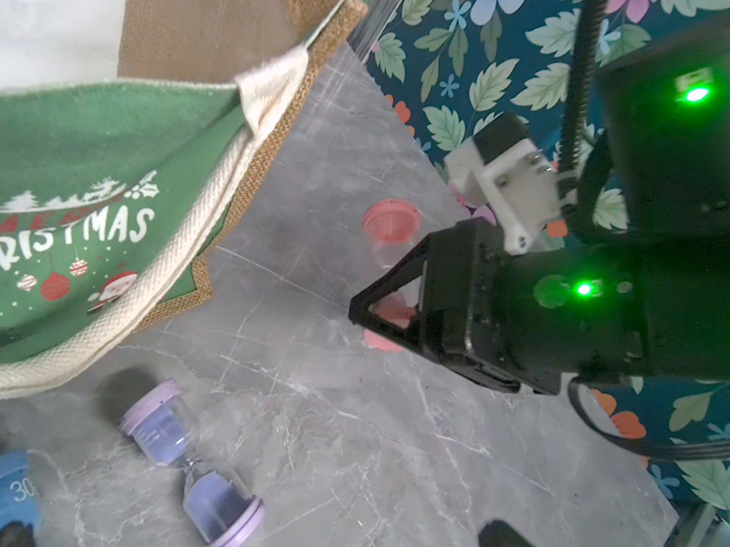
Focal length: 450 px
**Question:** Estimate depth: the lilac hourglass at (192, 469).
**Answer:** about 28.0 cm

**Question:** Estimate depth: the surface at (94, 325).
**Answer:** about 18.0 cm

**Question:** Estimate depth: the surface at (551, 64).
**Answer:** about 61.5 cm

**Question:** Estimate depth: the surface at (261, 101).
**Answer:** about 15.2 cm

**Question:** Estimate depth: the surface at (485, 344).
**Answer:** about 23.0 cm

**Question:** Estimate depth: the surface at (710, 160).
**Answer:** about 17.2 cm

